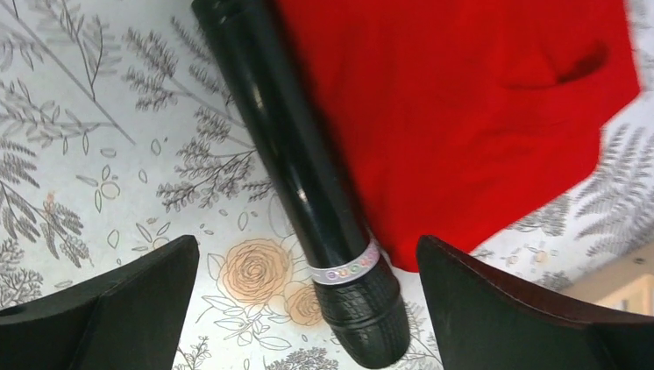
What's the distance from my viewpoint to the black microphone at <300, 178>? (Unit: inches) Return JSON. Answer: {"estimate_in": 6.8}
What's the camera's distance to the red cloth at <467, 109>? (Unit: inches) Return JSON. Answer: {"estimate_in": 7.9}
Less than 4 in from the camera: is that where the surface at <220, 75> is? Return JSON. Answer: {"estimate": false}
Tell me the distance from the camera to the surface at <506, 175>. (Unit: inches) Return JSON. Answer: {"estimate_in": 8.2}
For the log: distance between the black microphone at <300, 178> and the red cloth at <467, 109>? (Unit: inches) Return JSON. Answer: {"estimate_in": 3.8}
